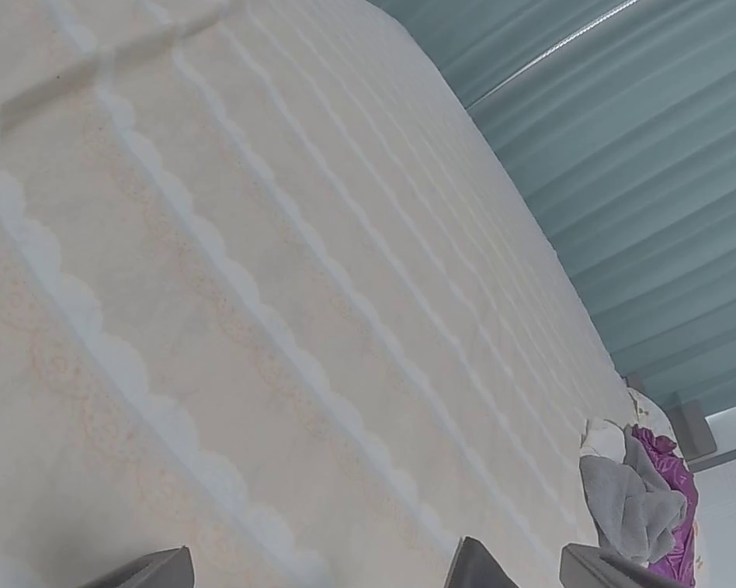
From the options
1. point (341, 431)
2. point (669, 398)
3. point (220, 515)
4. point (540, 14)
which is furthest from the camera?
point (669, 398)

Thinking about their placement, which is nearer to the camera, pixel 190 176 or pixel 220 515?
pixel 220 515

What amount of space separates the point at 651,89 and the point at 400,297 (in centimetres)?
150.8

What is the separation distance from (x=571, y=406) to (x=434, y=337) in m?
0.37

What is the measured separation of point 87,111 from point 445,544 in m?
0.31

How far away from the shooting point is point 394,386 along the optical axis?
0.25 metres

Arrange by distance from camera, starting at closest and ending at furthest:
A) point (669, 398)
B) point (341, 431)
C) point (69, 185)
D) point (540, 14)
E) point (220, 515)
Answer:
point (220, 515) → point (69, 185) → point (341, 431) → point (540, 14) → point (669, 398)

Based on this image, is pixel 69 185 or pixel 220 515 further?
pixel 69 185

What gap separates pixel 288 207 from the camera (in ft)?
0.85

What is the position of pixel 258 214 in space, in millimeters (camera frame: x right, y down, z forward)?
(-63, -47, 233)

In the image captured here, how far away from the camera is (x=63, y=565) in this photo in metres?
0.08

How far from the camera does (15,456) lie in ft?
0.30

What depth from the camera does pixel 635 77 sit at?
47.11 inches

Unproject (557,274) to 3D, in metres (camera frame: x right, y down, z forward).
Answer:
(0.509, -0.062, 1.030)

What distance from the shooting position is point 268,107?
0.30 meters

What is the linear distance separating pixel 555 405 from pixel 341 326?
1.269 feet

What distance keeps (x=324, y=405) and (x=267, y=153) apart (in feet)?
0.58

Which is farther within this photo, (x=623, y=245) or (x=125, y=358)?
(x=623, y=245)

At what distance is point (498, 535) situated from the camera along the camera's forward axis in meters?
0.25

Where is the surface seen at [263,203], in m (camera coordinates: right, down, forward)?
(-0.063, -0.055, 0.241)

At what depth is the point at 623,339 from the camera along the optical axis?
60.21 inches

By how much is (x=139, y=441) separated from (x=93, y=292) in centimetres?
6.0

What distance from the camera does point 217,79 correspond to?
0.884ft
